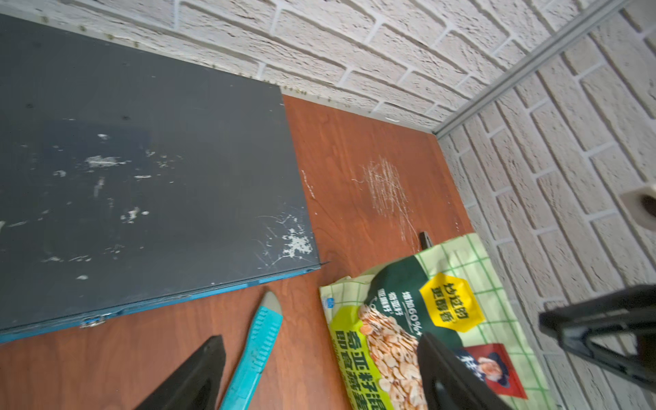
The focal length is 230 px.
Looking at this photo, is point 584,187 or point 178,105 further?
point 584,187

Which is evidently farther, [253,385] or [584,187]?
[584,187]

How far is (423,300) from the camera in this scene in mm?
223

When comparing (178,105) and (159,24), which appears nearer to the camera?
(178,105)

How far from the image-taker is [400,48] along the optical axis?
459 millimetres

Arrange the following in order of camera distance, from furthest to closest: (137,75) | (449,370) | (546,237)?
(546,237) → (137,75) → (449,370)

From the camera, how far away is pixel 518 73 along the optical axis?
0.564m

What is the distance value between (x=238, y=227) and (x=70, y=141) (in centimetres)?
17.2

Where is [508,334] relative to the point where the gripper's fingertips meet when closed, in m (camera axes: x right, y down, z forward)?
(0.148, 0.041, 0.087)

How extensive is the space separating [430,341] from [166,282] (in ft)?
0.755

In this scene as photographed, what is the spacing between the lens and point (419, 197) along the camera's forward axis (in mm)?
547

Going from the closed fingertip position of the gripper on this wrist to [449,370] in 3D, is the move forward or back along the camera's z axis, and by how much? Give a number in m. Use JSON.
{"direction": "back", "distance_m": 0.022}

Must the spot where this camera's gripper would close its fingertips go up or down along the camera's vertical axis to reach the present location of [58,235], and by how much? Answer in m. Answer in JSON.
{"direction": "up", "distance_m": 0.032}

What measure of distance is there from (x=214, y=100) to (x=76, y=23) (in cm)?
21.2

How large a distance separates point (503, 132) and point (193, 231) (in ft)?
2.445

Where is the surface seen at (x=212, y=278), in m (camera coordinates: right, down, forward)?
(-0.114, 0.065, 0.236)

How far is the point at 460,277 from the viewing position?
20.5 centimetres

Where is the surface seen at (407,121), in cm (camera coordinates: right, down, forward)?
(24.4, -24.6, 66.7)

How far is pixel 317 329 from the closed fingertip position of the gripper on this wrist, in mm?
243

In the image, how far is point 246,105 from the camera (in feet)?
1.100

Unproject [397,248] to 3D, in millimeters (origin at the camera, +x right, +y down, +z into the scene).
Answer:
(145, 68, 449)

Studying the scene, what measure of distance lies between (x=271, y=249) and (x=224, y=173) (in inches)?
4.09

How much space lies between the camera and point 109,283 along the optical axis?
198mm

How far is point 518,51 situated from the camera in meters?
0.530

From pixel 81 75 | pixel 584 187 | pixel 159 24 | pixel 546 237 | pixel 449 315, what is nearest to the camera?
pixel 449 315

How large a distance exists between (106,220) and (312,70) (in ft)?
1.341

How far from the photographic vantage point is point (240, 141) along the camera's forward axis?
30.9 cm
